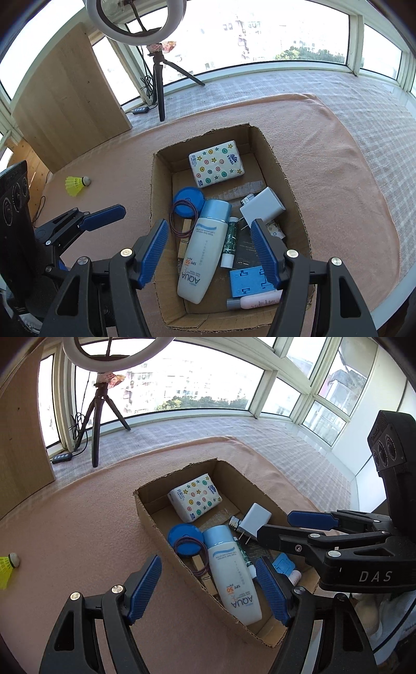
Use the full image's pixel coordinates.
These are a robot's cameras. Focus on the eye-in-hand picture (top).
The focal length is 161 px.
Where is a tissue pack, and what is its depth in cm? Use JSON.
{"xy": [217, 163], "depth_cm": 23.6}
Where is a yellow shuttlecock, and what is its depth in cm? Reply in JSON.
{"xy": [77, 184], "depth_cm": 33.8}
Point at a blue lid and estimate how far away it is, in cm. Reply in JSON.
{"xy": [189, 200], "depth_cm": 23.5}
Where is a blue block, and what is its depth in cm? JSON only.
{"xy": [249, 282], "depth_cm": 16.4}
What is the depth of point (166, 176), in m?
0.268
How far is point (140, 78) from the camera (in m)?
0.397
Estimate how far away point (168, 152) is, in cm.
25.6
